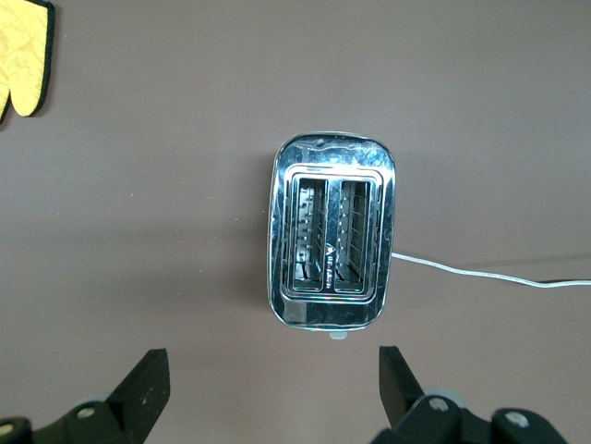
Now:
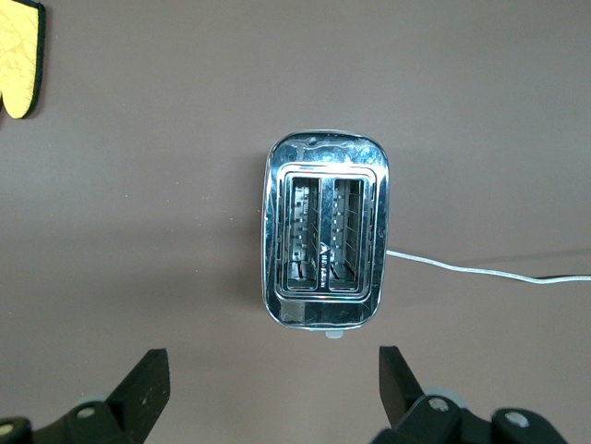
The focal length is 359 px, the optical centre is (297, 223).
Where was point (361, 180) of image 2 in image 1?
[368, 182]
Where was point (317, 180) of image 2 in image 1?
[323, 182]
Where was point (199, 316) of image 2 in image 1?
[202, 316]
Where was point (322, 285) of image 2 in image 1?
[328, 286]
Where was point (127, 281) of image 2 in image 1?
[132, 280]
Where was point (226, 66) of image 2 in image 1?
[233, 67]
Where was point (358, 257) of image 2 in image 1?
[364, 259]
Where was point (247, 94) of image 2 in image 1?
[254, 95]
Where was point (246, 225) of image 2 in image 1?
[250, 225]
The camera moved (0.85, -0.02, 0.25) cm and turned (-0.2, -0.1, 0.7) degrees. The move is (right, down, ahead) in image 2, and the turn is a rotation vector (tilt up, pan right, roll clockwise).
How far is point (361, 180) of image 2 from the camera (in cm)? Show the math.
Match in image 1: (368, 182)
Lens distortion: small
Corrected for the turn = (368, 182) rotated by (0.2, 0.1, -0.7) degrees = (368, 180)
Shift in x = 368 - 361 = 7 px, too small to triangulate
Depth ≈ 44.1 cm
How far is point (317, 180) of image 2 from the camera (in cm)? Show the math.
Match in image 1: (323, 182)
Lens distortion: small
Corrected for the turn = (323, 182) rotated by (0.2, 0.1, -0.7) degrees = (323, 180)
Shift in x = 323 - 317 = 6 px, too small to triangulate
Depth ≈ 45.1 cm
